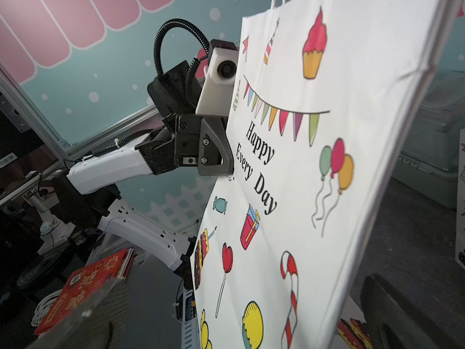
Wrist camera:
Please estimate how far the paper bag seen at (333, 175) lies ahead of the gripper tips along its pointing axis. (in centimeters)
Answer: 1.4 cm
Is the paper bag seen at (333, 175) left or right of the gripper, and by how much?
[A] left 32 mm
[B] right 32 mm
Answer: [B] right 32 mm
